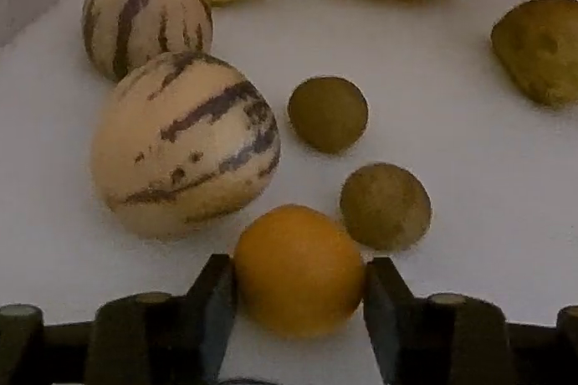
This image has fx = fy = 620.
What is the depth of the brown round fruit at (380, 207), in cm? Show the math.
Physical span ~ 2.8 cm
Opposite edges: (340, 207), (431, 207)
Apparent span = 431 - 340 = 91 px
Distance from the camera = focal length * physical span / apparent span = 620 * 2.8 / 91 = 19.1 cm
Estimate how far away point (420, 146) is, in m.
0.242
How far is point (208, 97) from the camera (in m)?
0.159
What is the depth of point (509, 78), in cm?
30.0
